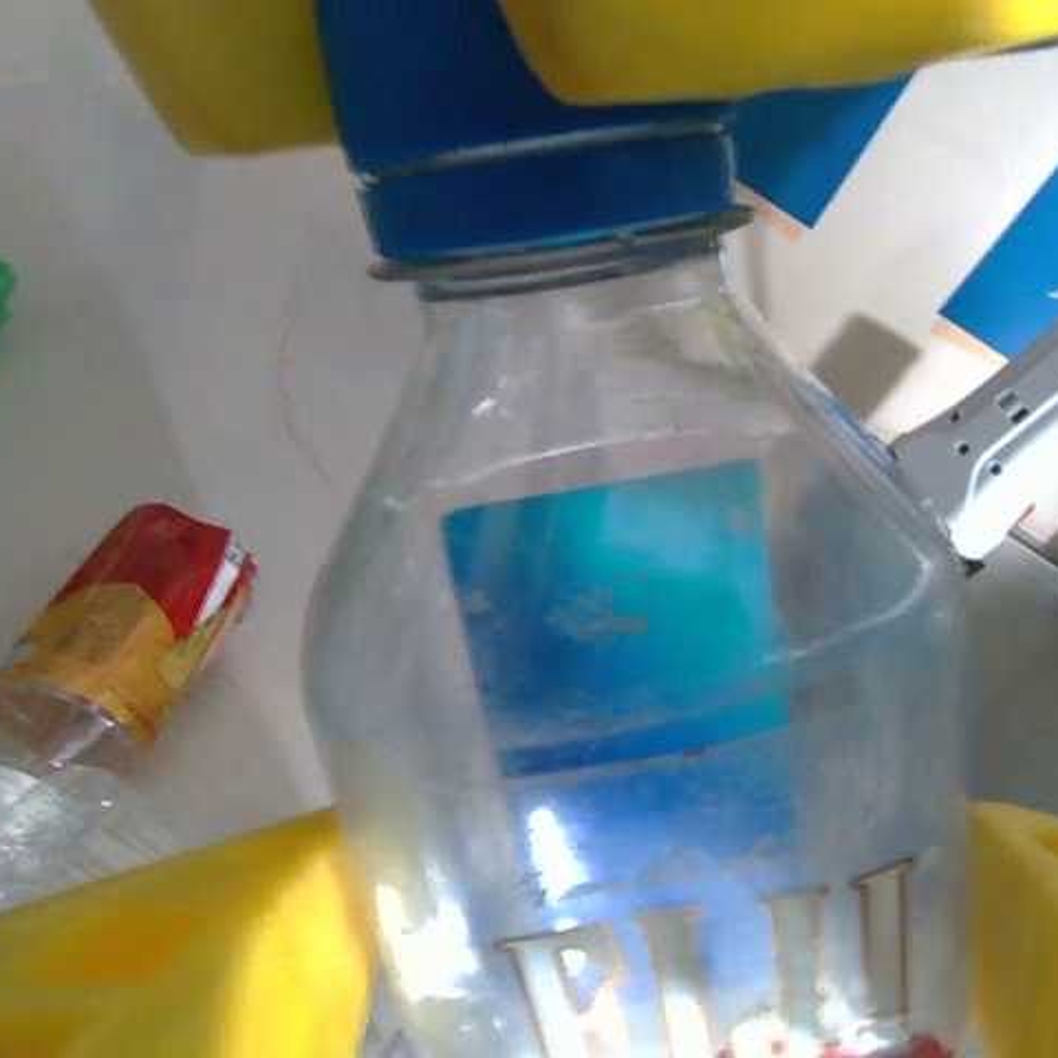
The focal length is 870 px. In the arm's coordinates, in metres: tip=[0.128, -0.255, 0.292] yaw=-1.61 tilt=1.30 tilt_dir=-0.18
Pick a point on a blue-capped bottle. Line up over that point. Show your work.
Blue-capped bottle: pixel (635, 627)
Going straight down, the gripper lands at: (663, 850)
Error right in the image ≈ -0.020 m
Error up in the image ≈ -0.003 m
Image right, in the arm's axes = (cos(yaw), sin(yaw)) = (cos(-1.61), sin(-1.61)) = (-0.039, -0.999)
Image up, in the arm's axes = (-sin(yaw), cos(yaw)) = (0.999, -0.039)
Move = error right · image right + error up · image up = -0.020 · (-0.039, -0.999) + (-0.003) · (0.999, -0.039) = (-0.002, 0.020) m
Target = tip + move = (0.128, -0.255) + (-0.002, 0.020) = (0.126, -0.235) m
Length of the move = √((-0.002)² + 0.020²) = 0.02010 m
Lined up to begin with (within 0.02 m)? 0.02010 ≥ 0.02, so no
